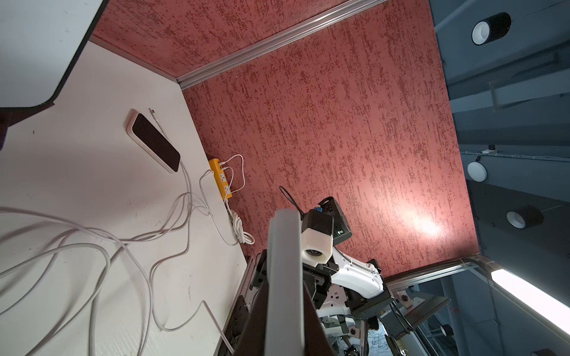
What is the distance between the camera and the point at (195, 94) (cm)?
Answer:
Approximately 79.9 cm
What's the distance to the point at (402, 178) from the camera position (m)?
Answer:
Approximately 0.810 m
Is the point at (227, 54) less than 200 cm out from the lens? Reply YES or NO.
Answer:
YES
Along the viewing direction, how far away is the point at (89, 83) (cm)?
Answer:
Approximately 38.0 cm
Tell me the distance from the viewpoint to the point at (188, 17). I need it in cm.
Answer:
Approximately 49.4 cm
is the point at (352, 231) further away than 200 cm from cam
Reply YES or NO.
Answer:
NO
